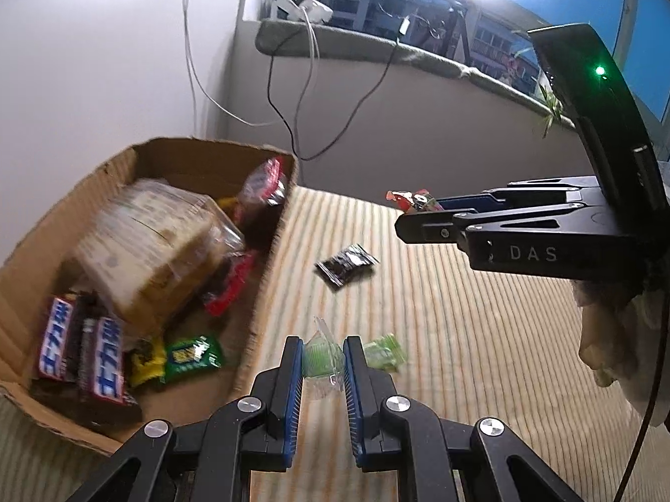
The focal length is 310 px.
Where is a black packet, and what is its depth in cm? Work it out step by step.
Position in the image: (346, 265)
Endpoints: (338, 251), (354, 280)
Apparent size = √((354 − 338)² + (280 − 251)²) = 33 px
Actual size ≈ 2.8 cm
Distance = focal length × actual size / apparent size = 310 × 2.8 / 33 = 26.3 cm
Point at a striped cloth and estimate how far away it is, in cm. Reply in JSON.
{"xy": [479, 344], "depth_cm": 22.4}
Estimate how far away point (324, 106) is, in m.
0.565
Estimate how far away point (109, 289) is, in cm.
13.7
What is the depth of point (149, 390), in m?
0.146
